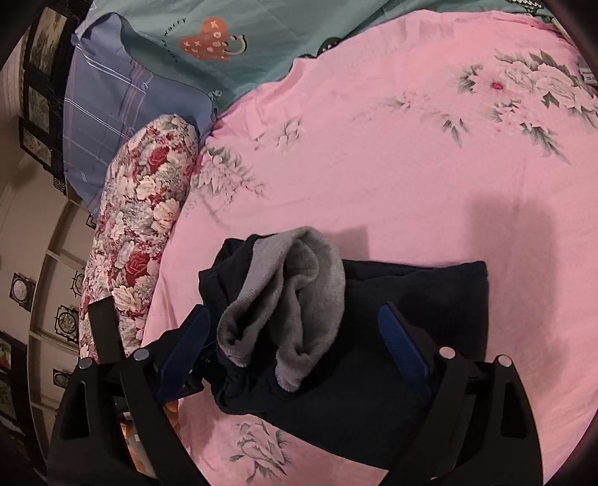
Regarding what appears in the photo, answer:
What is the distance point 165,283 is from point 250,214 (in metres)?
0.265

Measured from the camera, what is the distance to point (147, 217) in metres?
0.456

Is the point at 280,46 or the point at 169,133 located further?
the point at 169,133

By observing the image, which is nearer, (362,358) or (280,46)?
(362,358)

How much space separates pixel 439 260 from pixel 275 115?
35.9 centimetres

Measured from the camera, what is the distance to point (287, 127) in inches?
13.21

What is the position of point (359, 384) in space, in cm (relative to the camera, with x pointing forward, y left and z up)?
(12.3, -4.0, -9.0)

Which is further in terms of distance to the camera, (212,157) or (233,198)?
(212,157)

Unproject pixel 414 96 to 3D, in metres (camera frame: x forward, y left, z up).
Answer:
(0.211, -0.145, 0.180)

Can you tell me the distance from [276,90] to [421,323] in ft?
1.437

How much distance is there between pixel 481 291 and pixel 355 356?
9.3 cm

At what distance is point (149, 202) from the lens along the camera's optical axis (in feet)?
1.520

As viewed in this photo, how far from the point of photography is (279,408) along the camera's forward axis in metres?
0.141

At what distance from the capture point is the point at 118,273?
0.404m

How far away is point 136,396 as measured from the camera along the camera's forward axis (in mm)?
46

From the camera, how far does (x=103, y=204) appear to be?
620 mm

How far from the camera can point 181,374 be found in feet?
0.235

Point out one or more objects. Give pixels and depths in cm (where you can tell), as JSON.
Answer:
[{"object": "pants", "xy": [356, 349], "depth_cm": 13.5}, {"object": "teal quilt", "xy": [224, 44]}, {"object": "red floral bolster pillow", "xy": [142, 239], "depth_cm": 43.7}]
